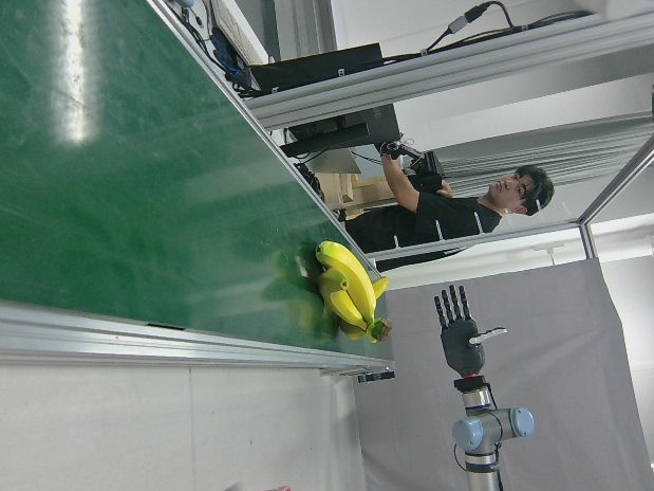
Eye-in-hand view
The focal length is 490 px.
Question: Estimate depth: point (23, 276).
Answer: 8.9 inches

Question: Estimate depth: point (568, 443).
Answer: 62.8 inches

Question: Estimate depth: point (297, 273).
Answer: 26.6 inches

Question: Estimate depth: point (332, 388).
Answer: 60.6 inches

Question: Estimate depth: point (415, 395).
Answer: 69.1 inches

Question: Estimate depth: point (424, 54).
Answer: 29.0 inches

